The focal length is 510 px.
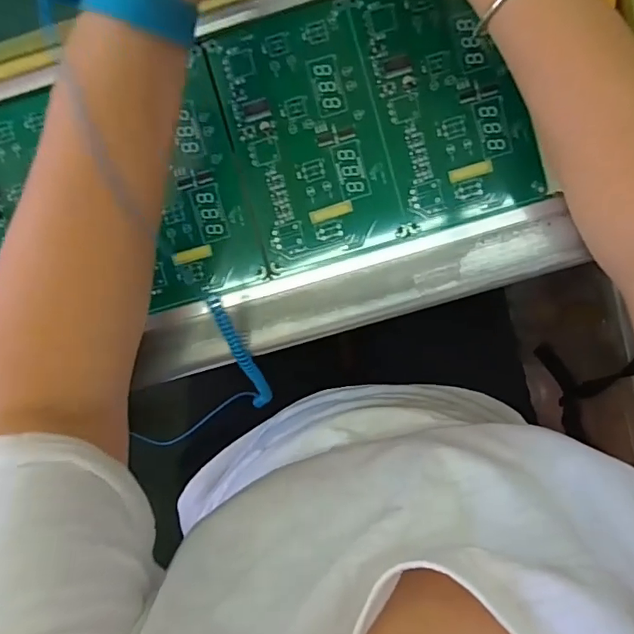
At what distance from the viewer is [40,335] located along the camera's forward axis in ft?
0.957

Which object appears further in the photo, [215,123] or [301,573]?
[215,123]

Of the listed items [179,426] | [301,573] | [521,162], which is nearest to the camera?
[301,573]

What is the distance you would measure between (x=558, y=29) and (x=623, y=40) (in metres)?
0.035

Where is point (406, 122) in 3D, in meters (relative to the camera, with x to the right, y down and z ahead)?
(0.064, -0.136, 0.367)

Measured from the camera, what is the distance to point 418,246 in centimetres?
35.8

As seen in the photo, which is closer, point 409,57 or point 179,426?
point 409,57

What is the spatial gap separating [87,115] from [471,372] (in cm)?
95.5

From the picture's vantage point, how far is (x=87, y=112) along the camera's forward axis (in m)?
0.263

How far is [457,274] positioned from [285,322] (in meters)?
0.124

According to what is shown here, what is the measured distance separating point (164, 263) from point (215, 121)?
0.108 meters

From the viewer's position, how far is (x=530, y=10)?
0.290 m

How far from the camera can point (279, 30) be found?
37.9 cm

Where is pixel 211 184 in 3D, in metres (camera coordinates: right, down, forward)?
(-0.075, -0.094, 0.382)

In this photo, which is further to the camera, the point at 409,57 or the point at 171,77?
the point at 409,57

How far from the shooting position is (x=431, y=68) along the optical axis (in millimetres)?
367

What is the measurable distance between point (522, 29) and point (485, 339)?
85.1 cm

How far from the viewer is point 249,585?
251 millimetres

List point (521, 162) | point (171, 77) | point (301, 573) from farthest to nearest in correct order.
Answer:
point (521, 162)
point (171, 77)
point (301, 573)

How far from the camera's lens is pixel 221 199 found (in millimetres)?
382

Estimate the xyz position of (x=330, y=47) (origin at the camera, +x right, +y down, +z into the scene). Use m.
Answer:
(0.011, -0.188, 0.374)

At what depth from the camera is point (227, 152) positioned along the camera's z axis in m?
0.382

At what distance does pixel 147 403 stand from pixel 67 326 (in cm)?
28.7
